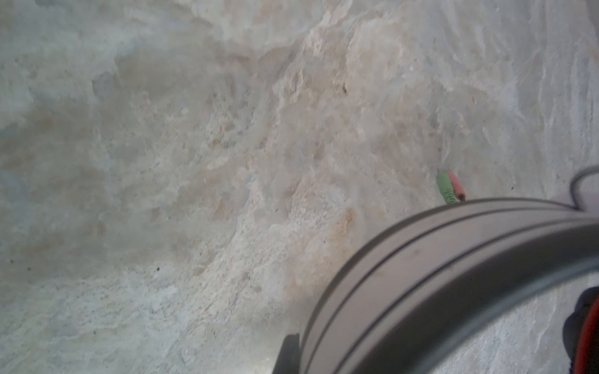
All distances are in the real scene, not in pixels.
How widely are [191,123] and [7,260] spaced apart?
0.447 feet

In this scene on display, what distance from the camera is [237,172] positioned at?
21.1 centimetres

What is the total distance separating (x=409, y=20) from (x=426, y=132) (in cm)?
12.4

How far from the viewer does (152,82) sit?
202mm

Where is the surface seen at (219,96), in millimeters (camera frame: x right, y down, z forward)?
(-66, -69, 217)

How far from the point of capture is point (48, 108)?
0.177 m

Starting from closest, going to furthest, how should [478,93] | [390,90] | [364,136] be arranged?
[364,136]
[390,90]
[478,93]

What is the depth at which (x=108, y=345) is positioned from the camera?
16.5 centimetres

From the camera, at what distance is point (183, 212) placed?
0.634ft

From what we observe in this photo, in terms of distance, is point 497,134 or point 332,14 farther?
point 497,134

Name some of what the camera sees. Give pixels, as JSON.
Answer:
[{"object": "headband", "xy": [445, 280]}]

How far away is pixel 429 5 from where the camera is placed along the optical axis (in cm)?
32.0

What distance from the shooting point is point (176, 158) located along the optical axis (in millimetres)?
198

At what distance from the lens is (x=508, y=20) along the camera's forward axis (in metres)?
0.370

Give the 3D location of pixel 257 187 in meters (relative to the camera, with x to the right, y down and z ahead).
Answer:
(-0.034, 0.001, 0.215)

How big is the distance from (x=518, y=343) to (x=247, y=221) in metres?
0.326

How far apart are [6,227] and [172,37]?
0.536 ft

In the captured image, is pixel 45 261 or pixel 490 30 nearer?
pixel 45 261
